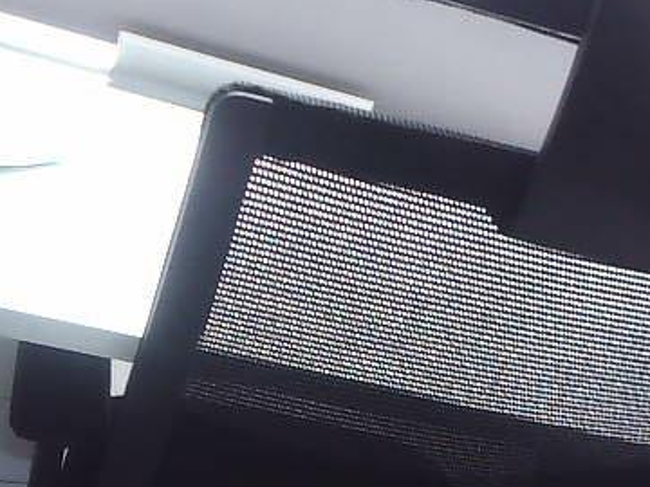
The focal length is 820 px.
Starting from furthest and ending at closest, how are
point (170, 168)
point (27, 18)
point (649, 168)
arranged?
1. point (27, 18)
2. point (170, 168)
3. point (649, 168)

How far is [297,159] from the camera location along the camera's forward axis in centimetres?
43.2

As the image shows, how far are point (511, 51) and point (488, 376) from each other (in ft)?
2.701

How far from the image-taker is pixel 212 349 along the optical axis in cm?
50.7

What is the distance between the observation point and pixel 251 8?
3.825 feet

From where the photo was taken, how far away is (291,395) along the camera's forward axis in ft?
1.749

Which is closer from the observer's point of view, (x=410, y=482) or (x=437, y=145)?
(x=437, y=145)

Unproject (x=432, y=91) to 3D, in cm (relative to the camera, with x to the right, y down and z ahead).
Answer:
(16.1, -23.0, 126.6)

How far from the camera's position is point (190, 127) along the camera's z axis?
1.030m

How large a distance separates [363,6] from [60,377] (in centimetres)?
74.1

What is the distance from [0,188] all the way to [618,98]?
0.532 metres

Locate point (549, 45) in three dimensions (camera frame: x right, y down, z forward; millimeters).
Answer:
(331, -291, 1257)

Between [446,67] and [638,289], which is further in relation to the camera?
[446,67]

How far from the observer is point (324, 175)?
0.436 metres

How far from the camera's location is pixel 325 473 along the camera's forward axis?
57.5cm

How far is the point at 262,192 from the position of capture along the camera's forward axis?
44.4cm

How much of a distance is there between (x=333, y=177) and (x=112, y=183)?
428 millimetres

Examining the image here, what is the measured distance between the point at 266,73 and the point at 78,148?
40.0 cm

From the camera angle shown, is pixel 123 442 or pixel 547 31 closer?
pixel 547 31

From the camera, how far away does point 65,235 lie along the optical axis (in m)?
0.684

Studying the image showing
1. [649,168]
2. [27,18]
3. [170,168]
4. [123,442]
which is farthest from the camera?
[27,18]

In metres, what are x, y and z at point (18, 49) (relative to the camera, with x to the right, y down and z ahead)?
(-0.406, -0.258, 1.083)

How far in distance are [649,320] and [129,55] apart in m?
0.809
